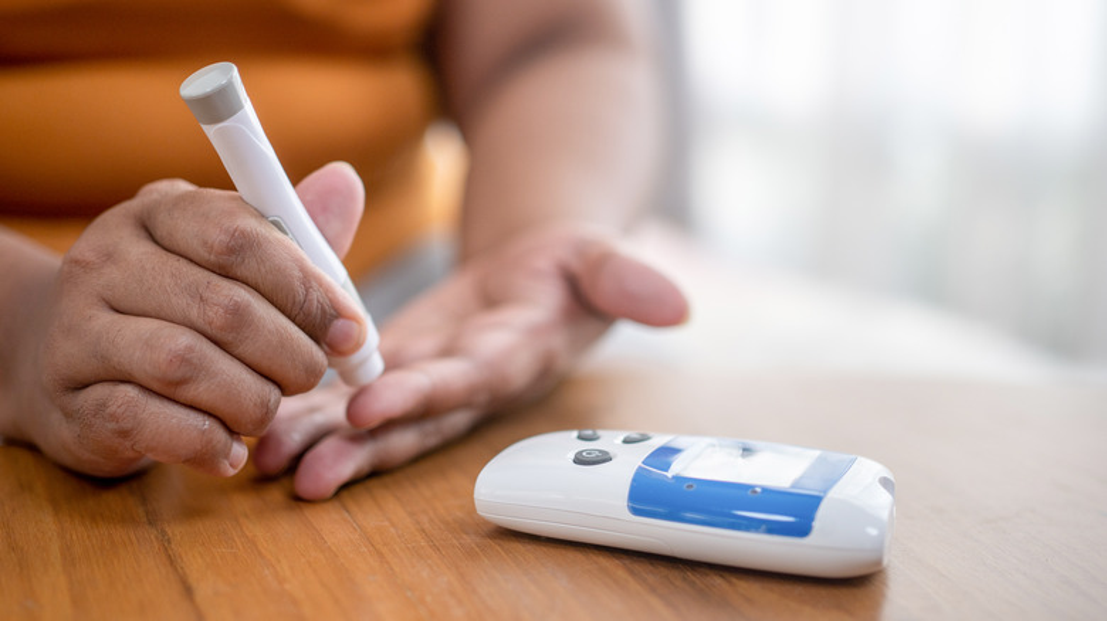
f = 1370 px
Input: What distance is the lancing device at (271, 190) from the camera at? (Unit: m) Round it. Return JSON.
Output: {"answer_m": 0.38}
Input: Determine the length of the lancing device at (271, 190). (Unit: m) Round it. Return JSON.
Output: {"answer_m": 0.10}
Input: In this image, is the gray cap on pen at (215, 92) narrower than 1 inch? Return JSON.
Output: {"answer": true}
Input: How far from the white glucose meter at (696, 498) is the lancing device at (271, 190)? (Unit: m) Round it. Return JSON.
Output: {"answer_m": 0.14}
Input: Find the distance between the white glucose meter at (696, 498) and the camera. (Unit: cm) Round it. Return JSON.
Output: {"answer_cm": 34}
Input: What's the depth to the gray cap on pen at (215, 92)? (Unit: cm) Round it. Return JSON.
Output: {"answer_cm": 35}
